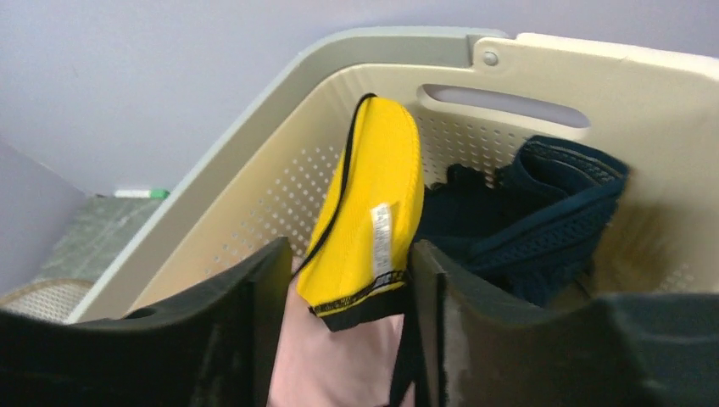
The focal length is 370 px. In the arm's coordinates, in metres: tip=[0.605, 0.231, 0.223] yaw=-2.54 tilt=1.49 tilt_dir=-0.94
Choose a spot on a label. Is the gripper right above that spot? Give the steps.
Label: at (381, 211)
Spot straight below the gripper: (359, 256)
Offset right in the picture ≈ 0.012 m
Offset up in the picture ≈ 0.017 m
Picture right, in the arm's axes = (cos(yaw), sin(yaw)) = (cos(-2.54), sin(-2.54)) = (-0.824, -0.566)
Picture up, in the arm's axes = (-sin(yaw), cos(yaw)) = (0.566, -0.824)
Move = offset right × picture right + offset up × picture up = 0.012 × (-0.824, -0.566) + 0.017 × (0.566, -0.824) = (0.000, -0.021) m
Goal = tip + move = (0.605, 0.231) + (0.000, -0.021) = (0.605, 0.210) m
Length of the move = √(0.000² + (-0.021)²) = 0.021 m
Lined up (within 0.02 m)? 0.021 ≥ 0.02, so no
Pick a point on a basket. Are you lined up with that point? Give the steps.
Basket: at (246, 199)
Spot straight below the gripper: (359, 256)
Offset right in the picture ≈ -0.101 m
Offset up in the picture ≈ 0.080 m
Picture right, in the arm's axes = (cos(yaw), sin(yaw)) = (cos(-2.54), sin(-2.54)) = (-0.824, -0.566)
Picture up, in the arm's axes = (-sin(yaw), cos(yaw)) = (0.566, -0.824)
Move = offset right × picture right + offset up × picture up = -0.101 × (-0.824, -0.566) + 0.080 × (0.566, -0.824) = (0.129, -0.009) m
Goal = tip + move = (0.605, 0.231) + (0.129, -0.009) = (0.734, 0.222) m
Length of the move = √(0.129² + (-0.009)²) = 0.129 m
Lined up (within 0.02 m)? 0.129 ≥ 0.02, so no
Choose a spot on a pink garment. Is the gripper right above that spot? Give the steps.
Pink garment: at (333, 365)
Spot straight below the gripper: (359, 256)
Offset right in the picture ≈ -0.048 m
Offset up in the picture ≈ -0.024 m
Picture right, in the arm's axes = (cos(yaw), sin(yaw)) = (cos(-2.54), sin(-2.54)) = (-0.824, -0.566)
Picture up, in the arm's axes = (-sin(yaw), cos(yaw)) = (0.566, -0.824)
Move = offset right × picture right + offset up × picture up = -0.048 × (-0.824, -0.566) + (-0.024) × (0.566, -0.824) = (0.026, 0.047) m
Goal = tip + move = (0.605, 0.231) + (0.026, 0.047) = (0.631, 0.278) m
Length of the move = √(0.026² + 0.047²) = 0.054 m
Lined up (within 0.02 m)? 0.054 ≥ 0.02, so no
